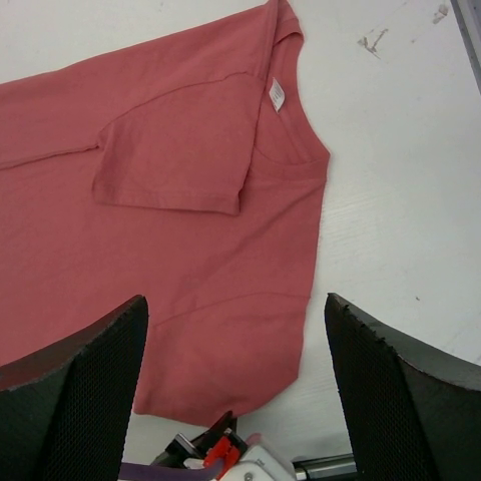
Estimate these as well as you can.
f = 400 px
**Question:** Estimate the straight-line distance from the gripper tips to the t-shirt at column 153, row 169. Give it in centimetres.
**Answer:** The t-shirt at column 153, row 169 is 37.4 centimetres away.

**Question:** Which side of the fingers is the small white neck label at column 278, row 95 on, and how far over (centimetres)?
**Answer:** Probably 4.5 centimetres to the right.

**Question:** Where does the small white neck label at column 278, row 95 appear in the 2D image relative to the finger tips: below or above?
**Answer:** In the 2D image, the small white neck label at column 278, row 95 is above the finger tips.

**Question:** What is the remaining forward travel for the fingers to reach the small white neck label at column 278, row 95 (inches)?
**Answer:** 13.9 inches.

